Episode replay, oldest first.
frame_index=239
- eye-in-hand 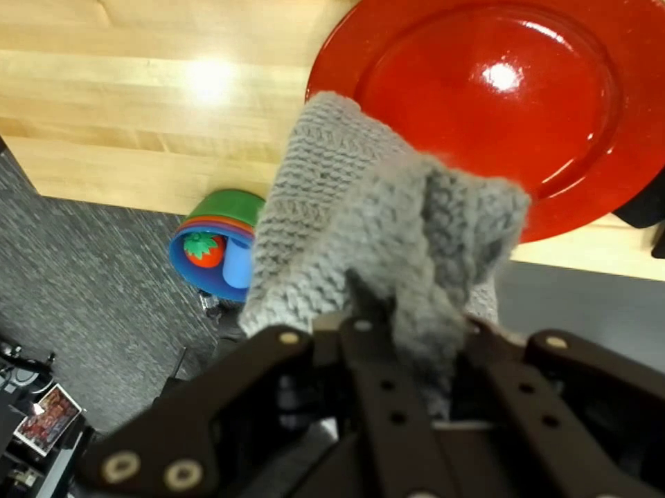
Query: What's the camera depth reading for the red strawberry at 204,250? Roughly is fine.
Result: Approx. 0.5 m
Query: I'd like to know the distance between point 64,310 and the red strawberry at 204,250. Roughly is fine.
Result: Approx. 3.3 m
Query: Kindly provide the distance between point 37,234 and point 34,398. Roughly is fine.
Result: Approx. 2.6 m
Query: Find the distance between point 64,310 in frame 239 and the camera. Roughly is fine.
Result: Approx. 3.3 m
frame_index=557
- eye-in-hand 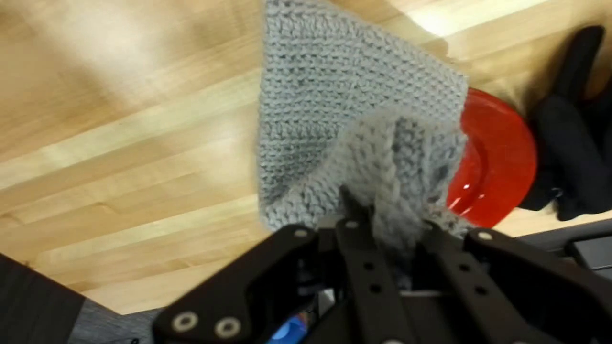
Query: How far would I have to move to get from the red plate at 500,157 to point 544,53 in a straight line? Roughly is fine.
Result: Approx. 0.1 m
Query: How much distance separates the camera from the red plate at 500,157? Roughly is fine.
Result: Approx. 0.3 m
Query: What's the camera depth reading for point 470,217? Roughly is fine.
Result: Approx. 0.4 m
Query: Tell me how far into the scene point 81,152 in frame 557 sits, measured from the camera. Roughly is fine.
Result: Approx. 0.3 m
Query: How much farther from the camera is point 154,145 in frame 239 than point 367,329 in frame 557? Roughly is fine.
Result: 0.4 m
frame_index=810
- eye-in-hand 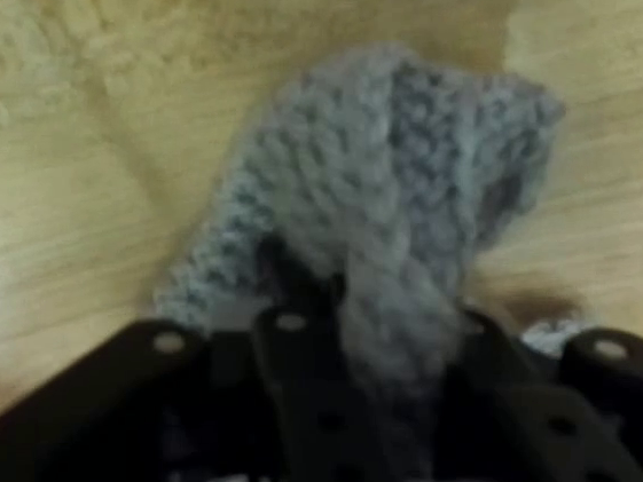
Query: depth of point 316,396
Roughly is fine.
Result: Approx. 0.1 m
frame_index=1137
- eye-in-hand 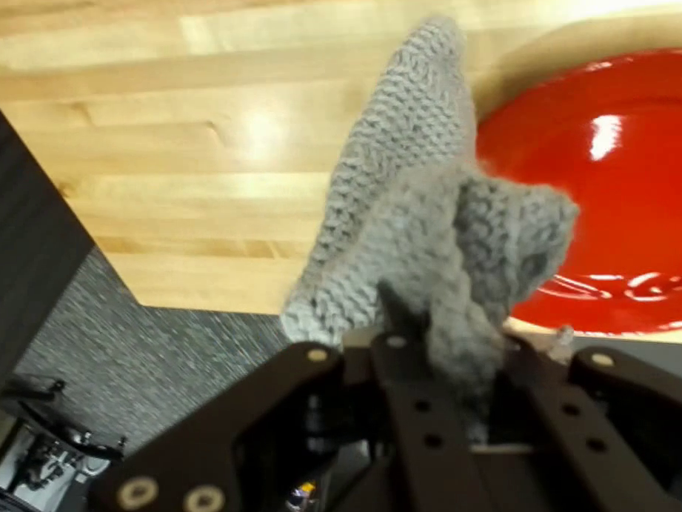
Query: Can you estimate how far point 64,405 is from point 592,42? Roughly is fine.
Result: Approx. 4.4 m
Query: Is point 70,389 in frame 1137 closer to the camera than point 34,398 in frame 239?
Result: Yes
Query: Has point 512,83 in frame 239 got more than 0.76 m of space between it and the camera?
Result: No
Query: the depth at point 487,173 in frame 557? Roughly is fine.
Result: Approx. 0.3 m
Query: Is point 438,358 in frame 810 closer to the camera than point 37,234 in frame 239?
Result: Yes
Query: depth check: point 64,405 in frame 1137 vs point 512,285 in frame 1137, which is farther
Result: Point 64,405 in frame 1137
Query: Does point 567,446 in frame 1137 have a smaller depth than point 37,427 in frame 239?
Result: Yes
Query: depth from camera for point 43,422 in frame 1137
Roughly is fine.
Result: Approx. 4.1 m
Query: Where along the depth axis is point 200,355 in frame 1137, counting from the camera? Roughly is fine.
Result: Approx. 2.9 m
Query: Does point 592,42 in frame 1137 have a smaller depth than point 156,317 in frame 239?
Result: Yes
